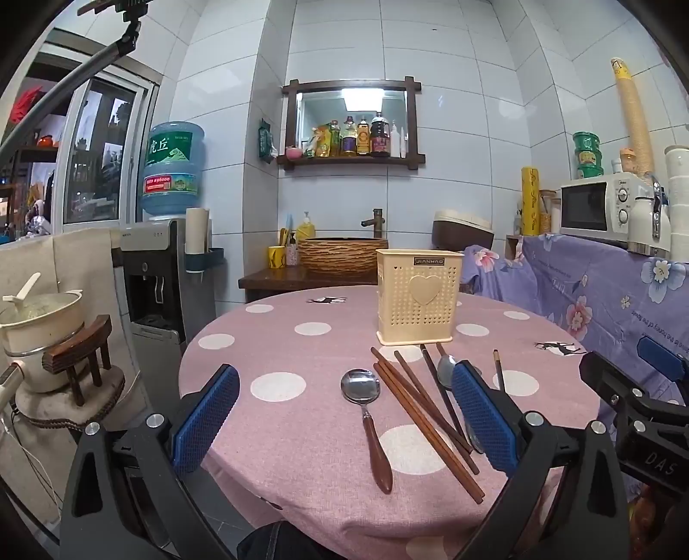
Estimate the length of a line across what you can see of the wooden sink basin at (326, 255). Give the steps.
True size ≈ 13.8 cm
Edges: (343, 238), (343, 274)
Size in the image = 274 - 238 = 36 px
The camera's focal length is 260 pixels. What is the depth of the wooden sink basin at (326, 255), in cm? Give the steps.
Distance = focal length · true size / size in the image = 260 · 13.8 / 36 = 99.7 cm
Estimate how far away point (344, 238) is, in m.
1.27
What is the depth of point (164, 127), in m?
0.70
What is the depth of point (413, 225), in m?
1.34
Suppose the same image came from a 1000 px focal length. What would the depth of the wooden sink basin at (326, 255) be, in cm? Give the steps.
Distance = focal length · true size / size in the image = 1000 · 13.8 / 36 = 383.3 cm
